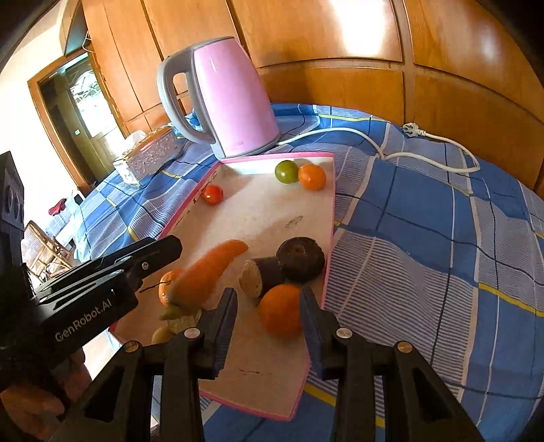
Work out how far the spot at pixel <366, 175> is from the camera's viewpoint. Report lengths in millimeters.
I'd say 262 millimeters.

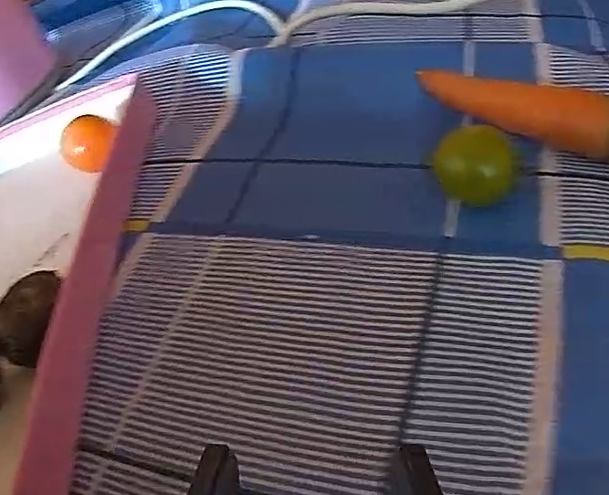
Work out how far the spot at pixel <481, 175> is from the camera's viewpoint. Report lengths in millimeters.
I'd say 208 millimeters.

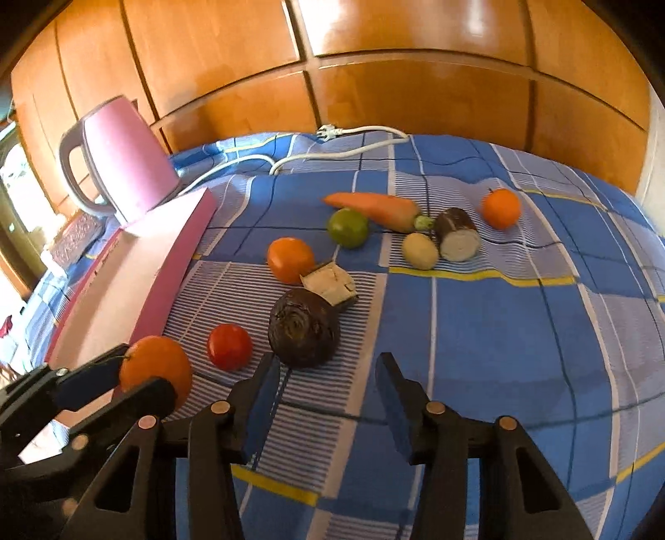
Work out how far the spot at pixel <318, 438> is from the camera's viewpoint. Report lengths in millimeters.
I'd say 114 millimeters.

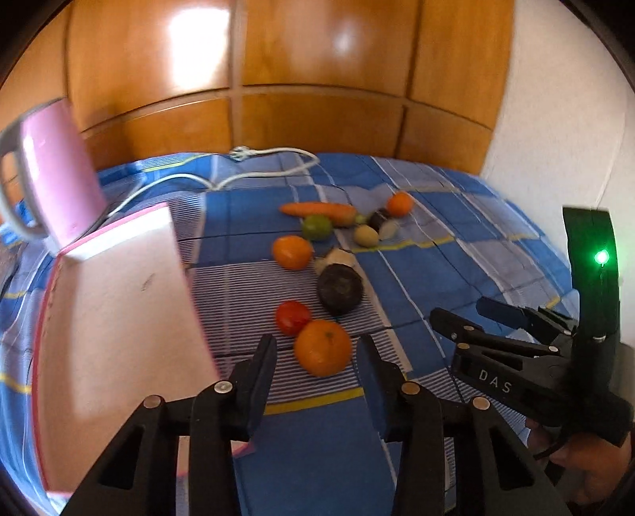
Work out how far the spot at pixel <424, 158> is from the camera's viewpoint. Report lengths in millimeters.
I'd say 571 millimeters.

